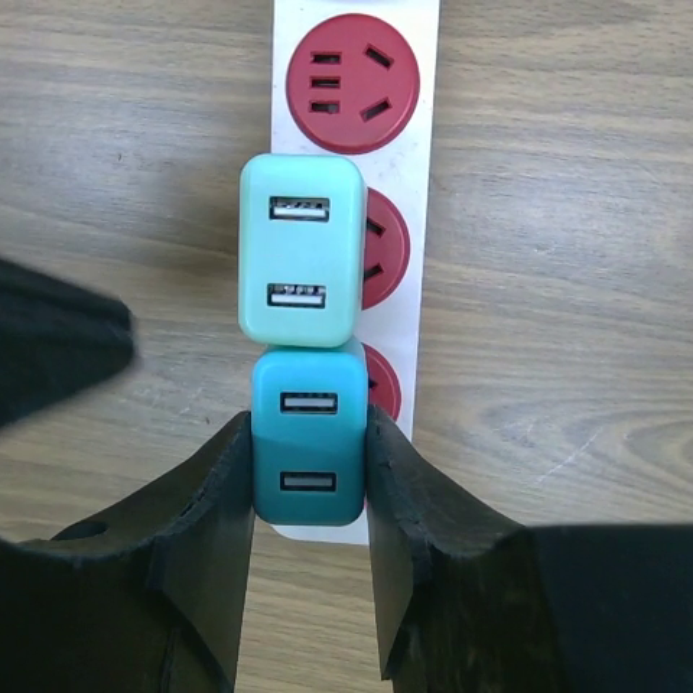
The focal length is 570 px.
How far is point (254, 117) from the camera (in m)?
0.186
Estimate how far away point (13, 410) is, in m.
0.112
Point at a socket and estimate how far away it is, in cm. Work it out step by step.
Location: (352, 68)
Edges: (286, 83), (419, 83)
Span in pixels = 419 - 286 = 133 px
True span: about 3.4 cm
Depth = focal length * true span / span in pixels = 570 * 3.4 / 133 = 14.6 cm
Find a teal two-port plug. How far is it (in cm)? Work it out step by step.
Location: (302, 201)
Edges: (300, 345), (304, 155)
Span in pixels = sqrt((304 - 300)^2 + (345 - 155)^2) = 190 px
True span: about 3.7 cm
Depth = focal length * true span / span in pixels = 570 * 3.7 / 190 = 11.1 cm
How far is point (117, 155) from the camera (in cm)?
19.3
